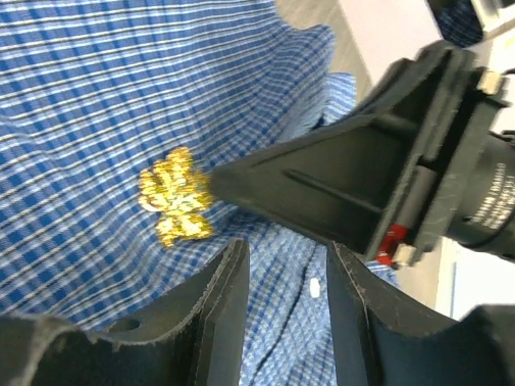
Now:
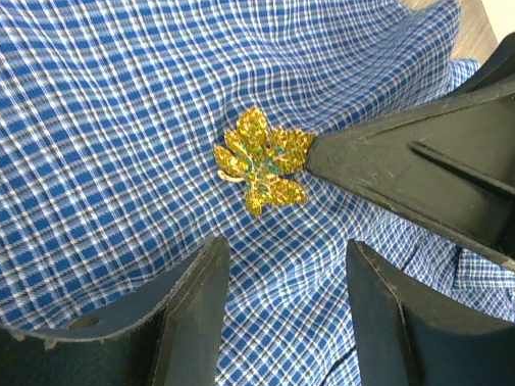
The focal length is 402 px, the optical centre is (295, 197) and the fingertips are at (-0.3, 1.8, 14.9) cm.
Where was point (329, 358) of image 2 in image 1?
[256, 358]
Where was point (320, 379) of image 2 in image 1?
[249, 379]
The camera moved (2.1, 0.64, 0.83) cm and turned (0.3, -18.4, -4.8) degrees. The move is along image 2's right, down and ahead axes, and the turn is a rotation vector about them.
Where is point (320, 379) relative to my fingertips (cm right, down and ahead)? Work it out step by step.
Match in image 1: (249, 379)
Lens distortion: small
Without the rotation = (249, 379) rotated by (-0.3, 18.4, 4.8) degrees = (364, 384)
Parallax in x = 364 - 320 = 44 px
Pixels from centre = 364 - 295 = 69 px
Depth = (focal length · move right - pixels from centre · move ahead) / parallax = (402 · 2.1 - 69 · 0.83) / 44 = (844.2 - 57.27) / 44 = 786.93 / 44 = 17.9 cm
Right of the camera = (x - centre x) · depth / focal length = (320 - 295) · 17.9 / 402 = 1.1 cm
Down from the camera = (y - centre y) · depth / focal length = (379 - 197) · 17.9 / 402 = 8.1 cm
Offset = (right, down, depth) - fingertips = (1.1, 8.1, 17.9) - (-0.3, 1.8, 14.9) = (1.4, 6.3, 3.0) cm
Between the fingers? no
